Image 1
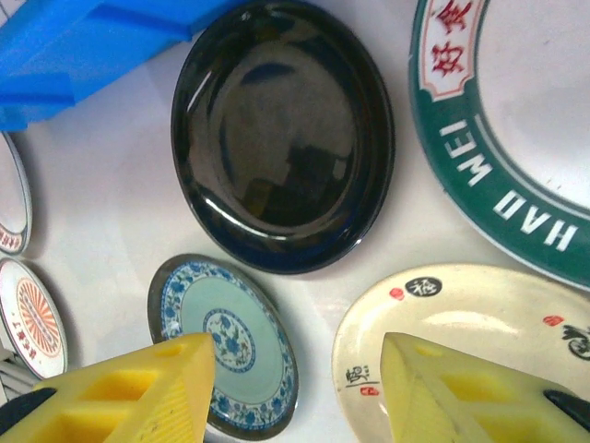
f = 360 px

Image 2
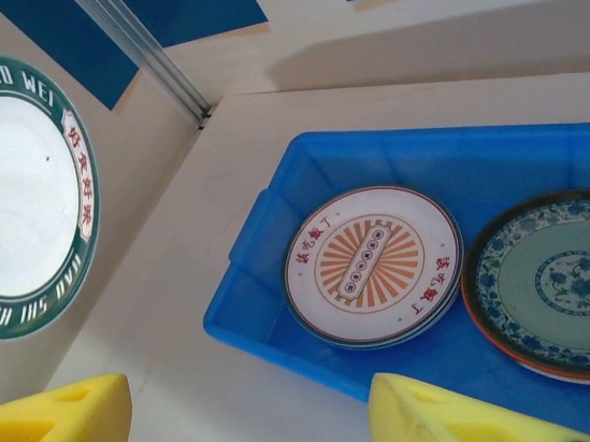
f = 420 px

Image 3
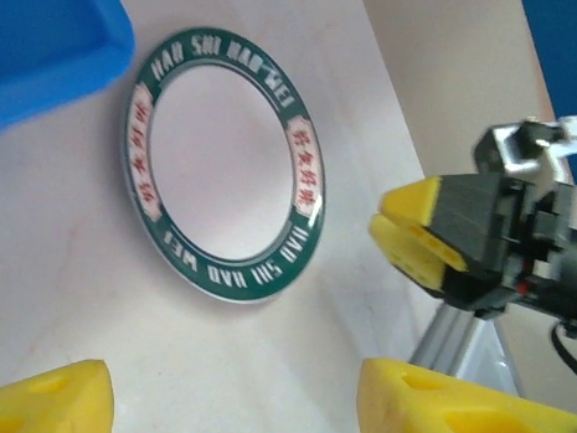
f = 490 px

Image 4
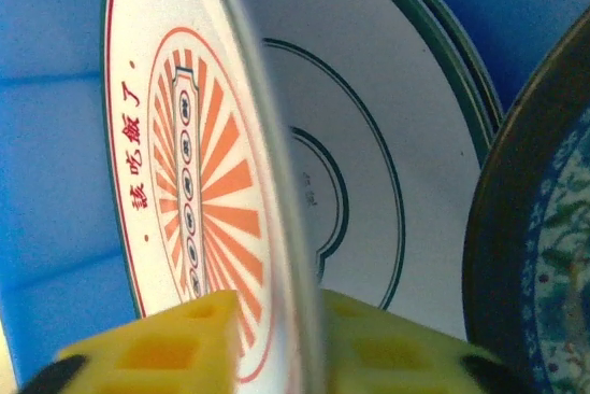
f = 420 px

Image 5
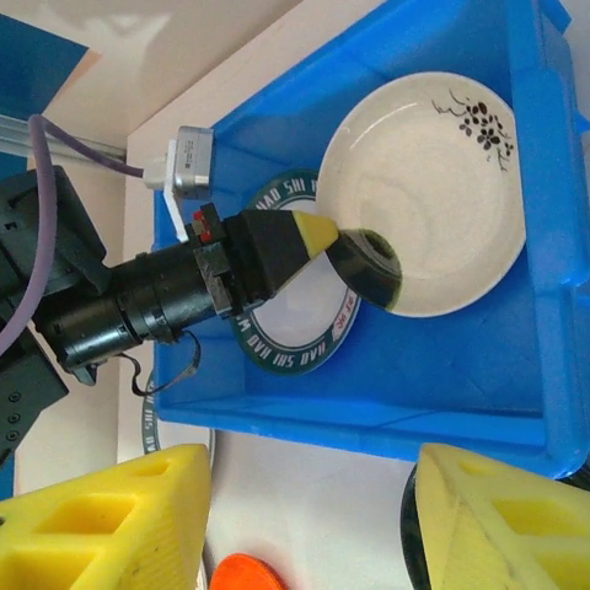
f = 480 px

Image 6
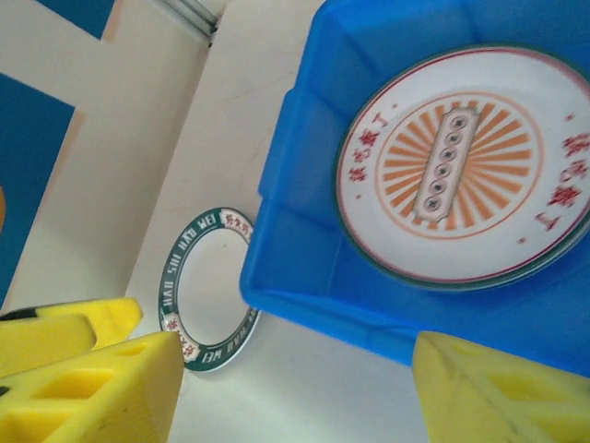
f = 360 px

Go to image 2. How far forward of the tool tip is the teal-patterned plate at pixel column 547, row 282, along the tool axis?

~8.5 inches

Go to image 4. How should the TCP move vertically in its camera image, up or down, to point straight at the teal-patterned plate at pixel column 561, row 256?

up

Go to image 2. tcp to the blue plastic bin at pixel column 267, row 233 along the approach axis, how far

~13.3 inches

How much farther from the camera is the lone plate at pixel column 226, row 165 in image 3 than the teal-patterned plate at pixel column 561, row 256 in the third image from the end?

9.7 inches

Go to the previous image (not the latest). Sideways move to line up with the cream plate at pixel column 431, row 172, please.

3.1 inches to the right

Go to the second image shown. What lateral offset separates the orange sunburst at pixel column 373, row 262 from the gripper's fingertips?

4.9 inches to the right

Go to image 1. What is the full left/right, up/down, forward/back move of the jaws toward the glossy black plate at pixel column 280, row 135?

0.4 inches to the left, 0.9 inches up, 5.5 inches forward

